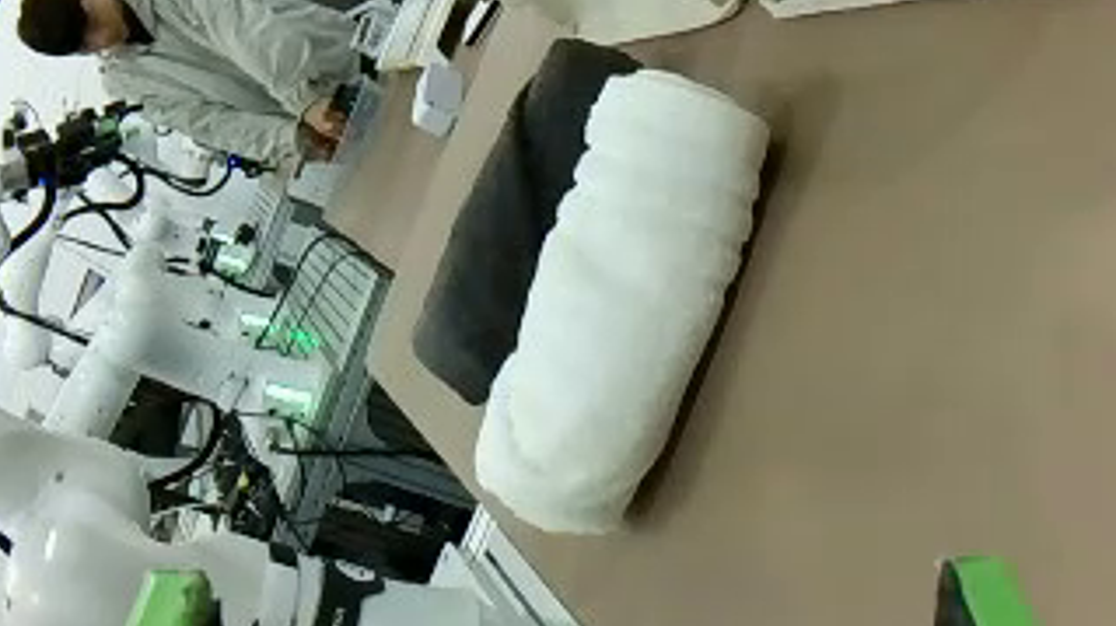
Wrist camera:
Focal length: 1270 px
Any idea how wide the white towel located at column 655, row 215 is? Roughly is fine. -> 3 inches.
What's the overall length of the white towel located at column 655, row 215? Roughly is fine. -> 8 inches.
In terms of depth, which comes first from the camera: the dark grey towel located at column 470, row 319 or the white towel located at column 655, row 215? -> The white towel.
